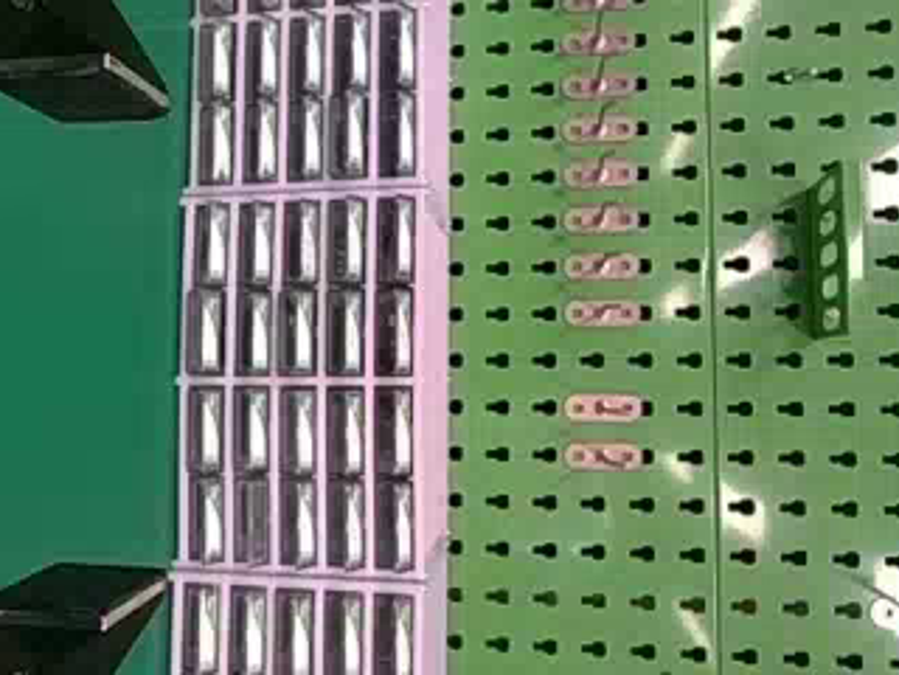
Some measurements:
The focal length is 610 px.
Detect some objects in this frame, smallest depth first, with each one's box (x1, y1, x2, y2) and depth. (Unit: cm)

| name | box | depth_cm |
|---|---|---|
| pink storage rack | [171, 0, 450, 675] | 51.3 |
| green tool holder | [795, 163, 862, 338] | 58.2 |

